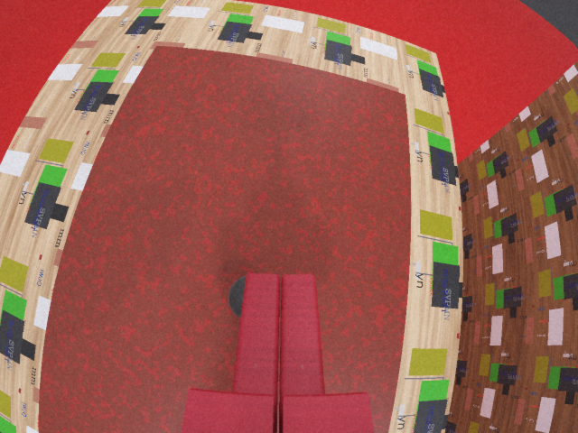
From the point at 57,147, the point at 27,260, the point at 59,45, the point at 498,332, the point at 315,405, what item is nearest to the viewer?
the point at 315,405

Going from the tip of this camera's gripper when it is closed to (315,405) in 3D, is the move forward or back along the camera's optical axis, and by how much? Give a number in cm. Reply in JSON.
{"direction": "back", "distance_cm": 5.5}

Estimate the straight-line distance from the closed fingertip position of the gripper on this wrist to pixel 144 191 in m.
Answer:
0.22

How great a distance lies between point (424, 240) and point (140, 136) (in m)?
0.34

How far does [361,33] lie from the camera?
41.9cm

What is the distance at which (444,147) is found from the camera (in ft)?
1.19

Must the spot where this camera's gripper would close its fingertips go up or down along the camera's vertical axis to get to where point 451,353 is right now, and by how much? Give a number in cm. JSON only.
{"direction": "down", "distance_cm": 12.0}

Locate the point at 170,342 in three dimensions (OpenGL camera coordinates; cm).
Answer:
(-10.9, -11.5, -24.2)

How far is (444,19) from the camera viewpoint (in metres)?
1.78

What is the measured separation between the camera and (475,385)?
19.39 inches

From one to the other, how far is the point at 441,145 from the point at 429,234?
0.13 meters

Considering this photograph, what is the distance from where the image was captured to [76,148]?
28.7 cm

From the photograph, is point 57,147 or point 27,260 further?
point 57,147

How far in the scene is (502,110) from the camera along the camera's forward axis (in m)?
1.51

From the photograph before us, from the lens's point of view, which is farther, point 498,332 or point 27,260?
point 498,332

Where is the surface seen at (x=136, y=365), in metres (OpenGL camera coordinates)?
(-0.141, -0.139, -0.229)

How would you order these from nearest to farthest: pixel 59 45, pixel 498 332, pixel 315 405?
pixel 315 405
pixel 498 332
pixel 59 45

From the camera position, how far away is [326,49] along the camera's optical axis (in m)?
0.39

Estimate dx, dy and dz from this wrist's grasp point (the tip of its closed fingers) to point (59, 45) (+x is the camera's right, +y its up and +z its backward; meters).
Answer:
(-1.361, 1.048, -1.071)

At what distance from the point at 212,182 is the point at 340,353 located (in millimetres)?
211

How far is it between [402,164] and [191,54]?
313 mm

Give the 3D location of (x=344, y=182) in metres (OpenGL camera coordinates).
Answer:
(0.060, 0.037, -0.320)

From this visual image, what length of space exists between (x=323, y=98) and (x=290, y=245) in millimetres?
194

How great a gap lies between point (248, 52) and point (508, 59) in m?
2.62

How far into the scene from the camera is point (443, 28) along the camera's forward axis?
1.72 metres

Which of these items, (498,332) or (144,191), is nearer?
(144,191)

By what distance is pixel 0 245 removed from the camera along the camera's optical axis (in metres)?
0.23
